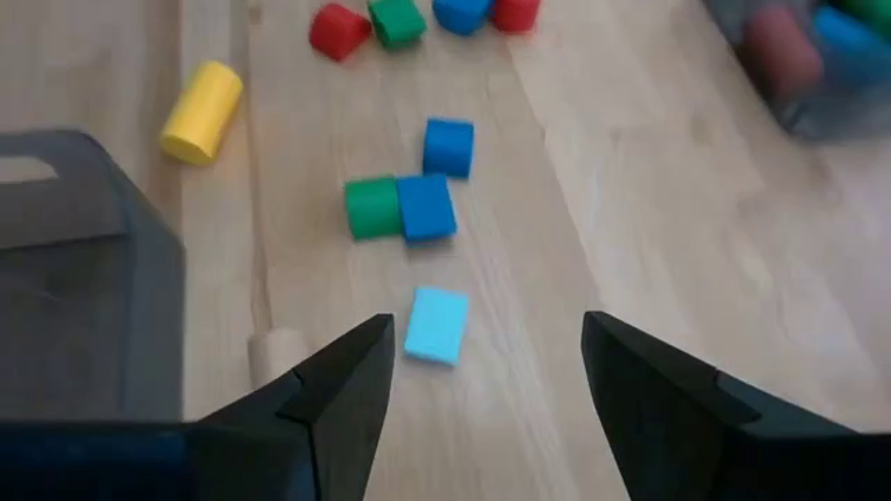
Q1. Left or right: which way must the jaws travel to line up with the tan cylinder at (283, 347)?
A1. left

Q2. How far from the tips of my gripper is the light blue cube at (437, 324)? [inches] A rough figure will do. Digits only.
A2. 5

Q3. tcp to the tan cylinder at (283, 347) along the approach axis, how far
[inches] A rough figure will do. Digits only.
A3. 4

